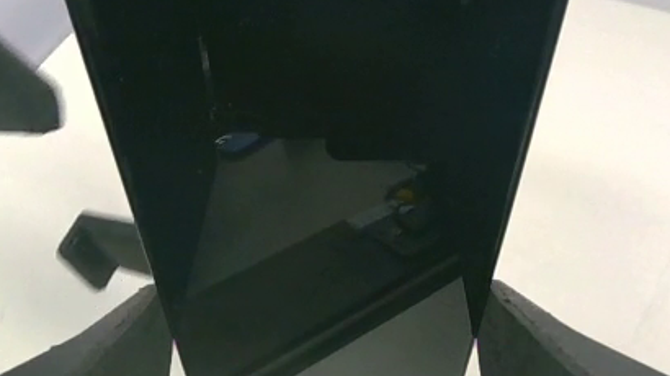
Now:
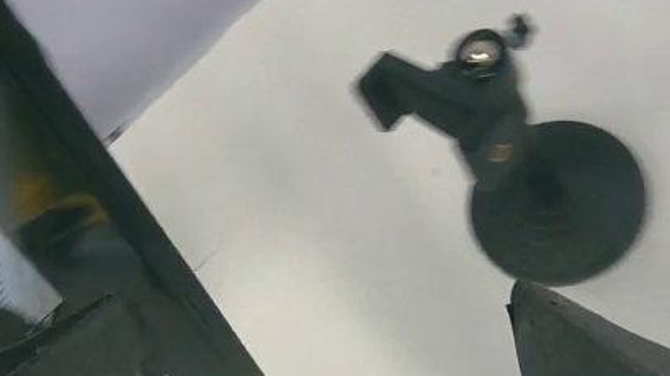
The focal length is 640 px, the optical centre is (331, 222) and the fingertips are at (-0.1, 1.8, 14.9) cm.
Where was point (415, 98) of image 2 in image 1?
[122, 251]
